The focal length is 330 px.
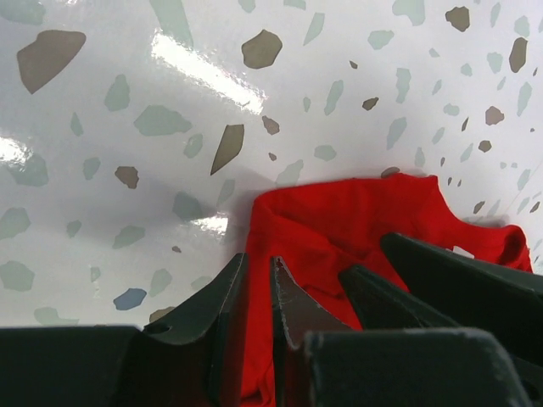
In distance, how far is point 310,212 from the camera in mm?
182

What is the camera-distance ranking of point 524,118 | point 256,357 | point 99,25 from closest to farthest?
point 99,25 → point 256,357 → point 524,118

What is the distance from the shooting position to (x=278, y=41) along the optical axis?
0.143 meters

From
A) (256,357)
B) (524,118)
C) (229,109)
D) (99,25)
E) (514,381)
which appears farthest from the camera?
(524,118)

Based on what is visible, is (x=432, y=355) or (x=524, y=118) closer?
(x=432, y=355)

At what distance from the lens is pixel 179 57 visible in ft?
0.427

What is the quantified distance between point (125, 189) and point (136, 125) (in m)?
0.028

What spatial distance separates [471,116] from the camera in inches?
8.33

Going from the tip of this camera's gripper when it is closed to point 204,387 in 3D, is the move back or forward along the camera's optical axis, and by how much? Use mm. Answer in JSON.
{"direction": "back", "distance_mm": 91}

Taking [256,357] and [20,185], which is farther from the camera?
[256,357]

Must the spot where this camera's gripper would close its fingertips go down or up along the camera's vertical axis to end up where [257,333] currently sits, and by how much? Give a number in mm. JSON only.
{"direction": "down", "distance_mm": 52}

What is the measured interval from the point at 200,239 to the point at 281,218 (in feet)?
0.139

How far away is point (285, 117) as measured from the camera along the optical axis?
0.159 meters

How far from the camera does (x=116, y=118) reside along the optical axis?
13.0 centimetres

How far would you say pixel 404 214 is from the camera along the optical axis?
208mm

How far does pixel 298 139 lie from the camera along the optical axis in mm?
167

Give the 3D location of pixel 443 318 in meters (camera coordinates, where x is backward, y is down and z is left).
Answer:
(-0.132, 0.045, -0.067)

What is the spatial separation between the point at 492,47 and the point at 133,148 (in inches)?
8.23

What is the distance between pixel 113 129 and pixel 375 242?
0.518 feet

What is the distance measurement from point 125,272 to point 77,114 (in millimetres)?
76

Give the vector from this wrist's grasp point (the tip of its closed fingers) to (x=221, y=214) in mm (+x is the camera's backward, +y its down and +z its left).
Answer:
(-19, -20, 20)

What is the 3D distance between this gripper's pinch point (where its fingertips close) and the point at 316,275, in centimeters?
5.2

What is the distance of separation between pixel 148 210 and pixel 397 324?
12.3 cm

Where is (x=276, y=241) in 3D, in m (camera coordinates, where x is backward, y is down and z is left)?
(-0.166, 0.018, 0.000)

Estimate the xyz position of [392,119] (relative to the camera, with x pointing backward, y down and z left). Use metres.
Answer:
(-0.186, -0.049, -0.065)

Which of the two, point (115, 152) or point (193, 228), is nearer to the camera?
point (115, 152)

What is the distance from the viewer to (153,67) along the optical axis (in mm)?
128
